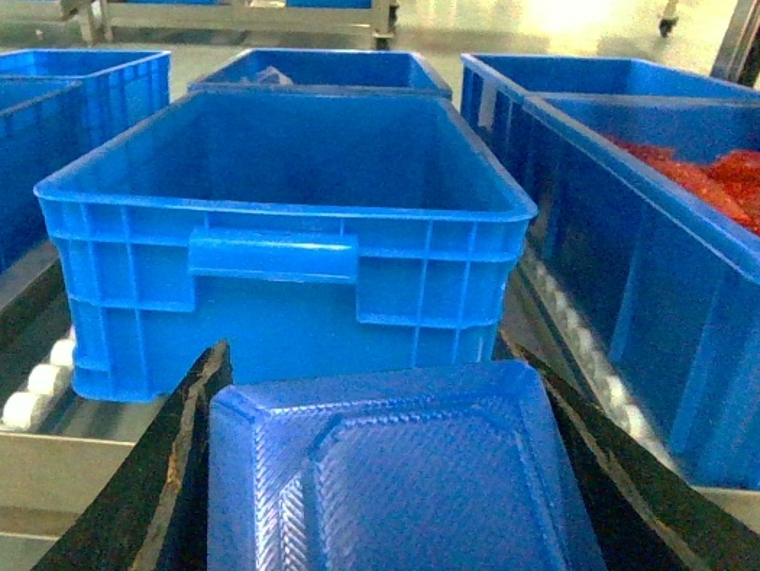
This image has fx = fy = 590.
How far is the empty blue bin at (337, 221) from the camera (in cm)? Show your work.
Actual span ≈ 30.1 cm
Opposite edges: (60, 255), (528, 199)
Span in the image = √((528 - 60)² + (255 - 199)²) = 471 px
Depth = focal length × actual span / span in the image = 590 × 30.1 / 471 = 37.7 cm
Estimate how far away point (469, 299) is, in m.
0.363
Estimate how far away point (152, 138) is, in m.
0.561
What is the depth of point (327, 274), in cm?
34.6
